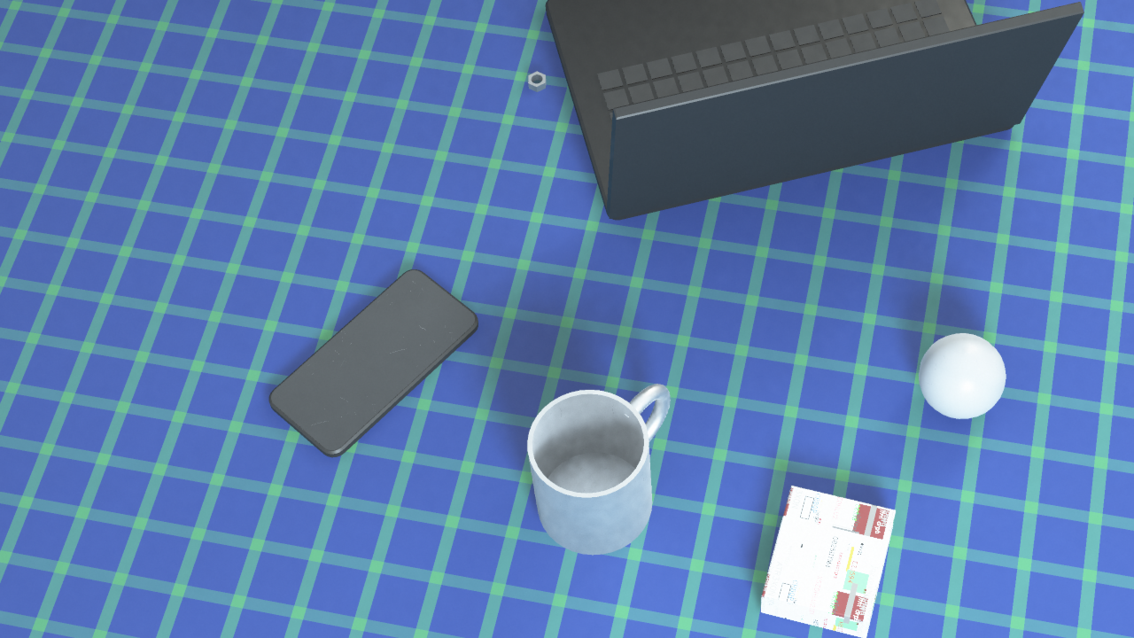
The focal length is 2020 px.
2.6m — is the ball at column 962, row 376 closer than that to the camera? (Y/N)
Y
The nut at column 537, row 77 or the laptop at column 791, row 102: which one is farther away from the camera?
nut
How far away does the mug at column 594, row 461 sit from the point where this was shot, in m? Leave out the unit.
1.35
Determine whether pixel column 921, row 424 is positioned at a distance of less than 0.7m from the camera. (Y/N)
N
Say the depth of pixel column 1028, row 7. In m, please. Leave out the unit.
1.54
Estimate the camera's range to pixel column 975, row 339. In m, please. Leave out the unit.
1.33
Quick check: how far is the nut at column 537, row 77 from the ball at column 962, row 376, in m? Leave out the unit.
0.41
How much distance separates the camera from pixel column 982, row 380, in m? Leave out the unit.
1.31
